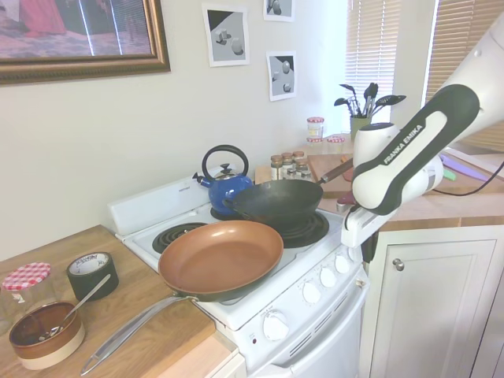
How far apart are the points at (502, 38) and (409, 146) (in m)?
0.160
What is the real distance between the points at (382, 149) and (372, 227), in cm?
19.2
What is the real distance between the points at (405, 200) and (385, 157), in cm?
9.1
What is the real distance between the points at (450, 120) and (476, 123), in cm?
3.2
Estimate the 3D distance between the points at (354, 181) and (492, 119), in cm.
21.4
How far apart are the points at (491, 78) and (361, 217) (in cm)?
34.6
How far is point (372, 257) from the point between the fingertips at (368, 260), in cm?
1.9
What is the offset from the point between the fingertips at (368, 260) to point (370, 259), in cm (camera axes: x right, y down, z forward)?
-0.1, -0.6, -1.9
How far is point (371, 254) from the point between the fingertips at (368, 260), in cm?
3.1
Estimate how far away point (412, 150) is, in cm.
45.7
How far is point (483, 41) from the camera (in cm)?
39.2
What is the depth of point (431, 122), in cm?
42.7
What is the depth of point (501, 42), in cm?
37.2
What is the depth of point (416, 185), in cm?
53.0
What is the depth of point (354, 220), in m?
0.650
